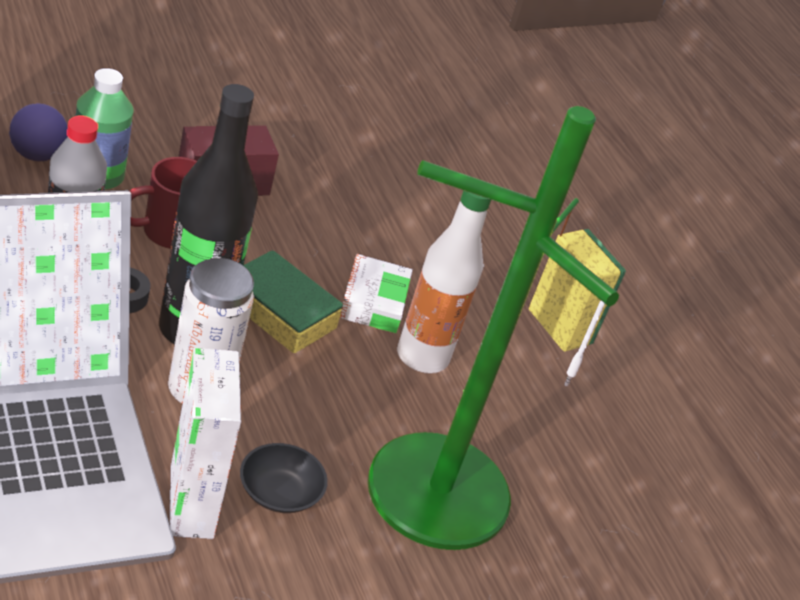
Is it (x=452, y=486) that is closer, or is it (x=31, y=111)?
(x=452, y=486)

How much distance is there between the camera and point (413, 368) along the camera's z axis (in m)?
1.55

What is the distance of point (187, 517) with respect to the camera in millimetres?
1292

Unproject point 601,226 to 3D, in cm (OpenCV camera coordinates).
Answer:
(25.9, -9.5, 183.3)

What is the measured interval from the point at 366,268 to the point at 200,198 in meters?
0.29

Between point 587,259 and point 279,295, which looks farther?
point 279,295

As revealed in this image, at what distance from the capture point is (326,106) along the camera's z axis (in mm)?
1892

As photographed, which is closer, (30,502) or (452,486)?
(30,502)

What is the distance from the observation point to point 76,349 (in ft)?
4.55

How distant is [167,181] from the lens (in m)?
1.62

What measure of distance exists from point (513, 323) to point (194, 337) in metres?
0.32

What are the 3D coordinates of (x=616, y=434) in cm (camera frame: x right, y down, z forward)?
(23.5, 14.6, 154.8)

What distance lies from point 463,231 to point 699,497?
381mm

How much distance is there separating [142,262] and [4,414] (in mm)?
285

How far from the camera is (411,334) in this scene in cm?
153.0

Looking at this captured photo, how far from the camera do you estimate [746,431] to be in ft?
5.25

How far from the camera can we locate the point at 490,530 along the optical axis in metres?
1.38
